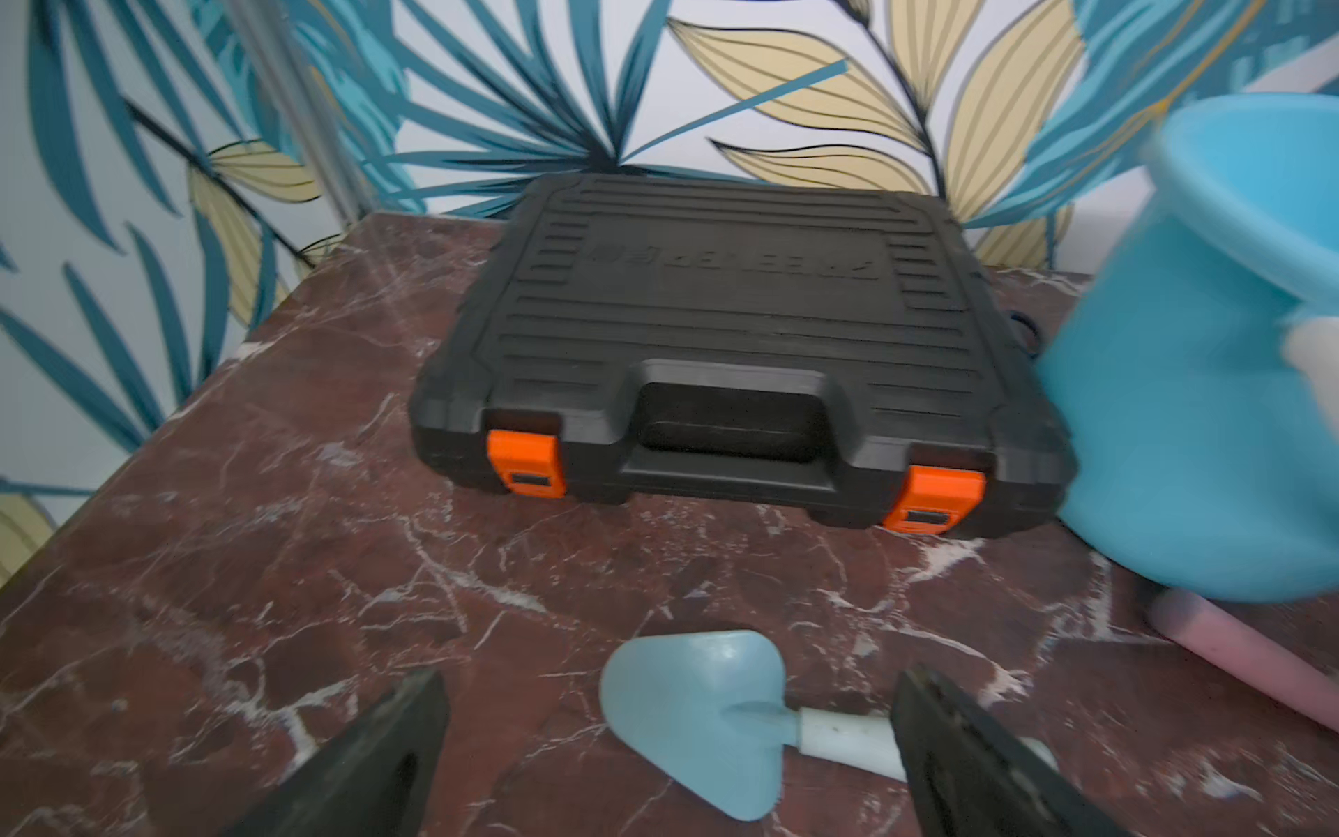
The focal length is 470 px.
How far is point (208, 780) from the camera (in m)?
0.217
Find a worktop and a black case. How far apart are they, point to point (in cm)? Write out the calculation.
Worktop: at (289, 543), depth ≈ 28.7 cm
Black case: at (724, 326), depth ≈ 29.3 cm
Offset in the image plane ≈ 29.5 cm
Depth offset = 29.3 - 28.7 = 0.6 cm
Distance = √(offset in the image plane² + depth offset²) = √(29.5² + 0.6²) = 29.5 cm
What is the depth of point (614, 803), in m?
0.215
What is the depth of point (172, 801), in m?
0.213
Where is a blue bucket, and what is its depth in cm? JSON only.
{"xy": [1173, 405], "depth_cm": 21.8}
